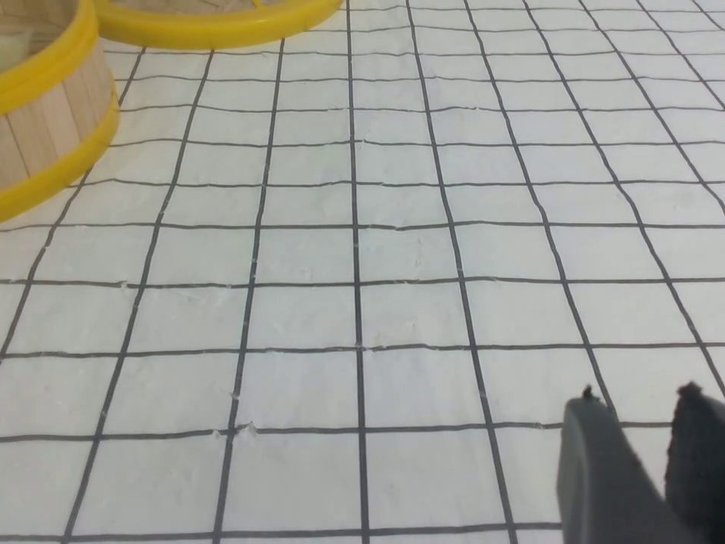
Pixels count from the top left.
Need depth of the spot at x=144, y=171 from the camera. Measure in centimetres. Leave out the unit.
37.6

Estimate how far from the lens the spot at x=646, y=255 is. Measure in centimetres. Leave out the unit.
32.8

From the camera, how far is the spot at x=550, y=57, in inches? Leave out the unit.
19.2

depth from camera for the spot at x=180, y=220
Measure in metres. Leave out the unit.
0.345

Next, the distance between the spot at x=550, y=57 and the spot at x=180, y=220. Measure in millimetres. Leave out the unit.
293

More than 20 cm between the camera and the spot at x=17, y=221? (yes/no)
Yes

